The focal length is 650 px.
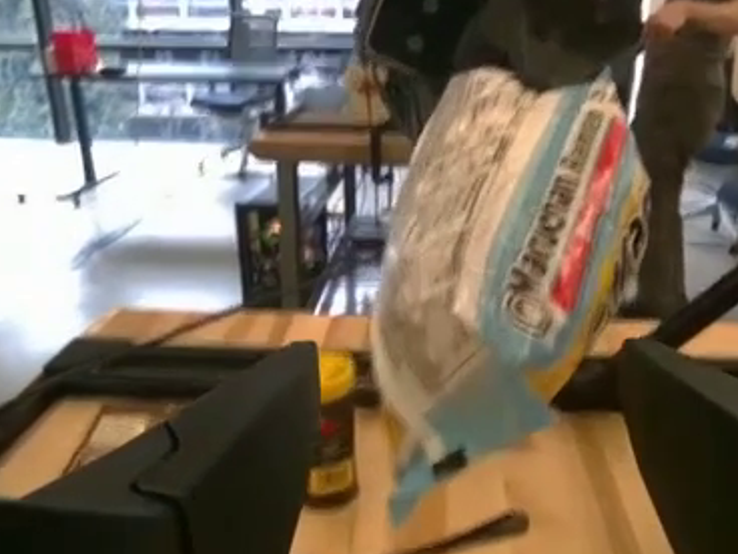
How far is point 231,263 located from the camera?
3.170 metres

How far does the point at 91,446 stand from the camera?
21.61 inches

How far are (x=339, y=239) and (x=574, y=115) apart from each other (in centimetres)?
252.6

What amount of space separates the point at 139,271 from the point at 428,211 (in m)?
3.124

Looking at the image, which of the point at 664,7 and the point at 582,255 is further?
the point at 664,7

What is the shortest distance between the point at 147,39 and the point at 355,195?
223.7 cm

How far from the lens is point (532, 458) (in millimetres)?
522

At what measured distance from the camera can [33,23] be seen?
4311mm

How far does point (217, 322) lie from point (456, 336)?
657 millimetres

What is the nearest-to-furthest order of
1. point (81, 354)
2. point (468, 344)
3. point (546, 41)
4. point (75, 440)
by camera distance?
point (468, 344), point (546, 41), point (75, 440), point (81, 354)

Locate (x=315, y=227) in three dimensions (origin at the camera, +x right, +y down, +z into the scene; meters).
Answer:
(-0.186, -0.178, 2.363)

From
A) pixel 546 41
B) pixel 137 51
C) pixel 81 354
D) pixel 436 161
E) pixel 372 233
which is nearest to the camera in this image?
pixel 436 161

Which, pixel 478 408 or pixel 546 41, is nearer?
pixel 478 408

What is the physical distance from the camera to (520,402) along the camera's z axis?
0.128 meters

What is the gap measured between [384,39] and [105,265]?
3160 millimetres

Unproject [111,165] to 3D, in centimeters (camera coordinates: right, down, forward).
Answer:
(-169.5, -74.0, 441.4)

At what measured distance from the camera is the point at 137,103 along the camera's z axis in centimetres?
435.7

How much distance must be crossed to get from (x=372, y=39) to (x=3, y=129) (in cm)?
501.0

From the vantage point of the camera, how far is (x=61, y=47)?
3.734 m

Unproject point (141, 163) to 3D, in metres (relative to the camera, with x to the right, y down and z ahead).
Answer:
(-1.506, -0.759, 4.432)

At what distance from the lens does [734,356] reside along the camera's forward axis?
63.9 cm

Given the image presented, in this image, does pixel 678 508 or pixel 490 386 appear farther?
pixel 490 386

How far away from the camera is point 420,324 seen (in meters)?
0.140
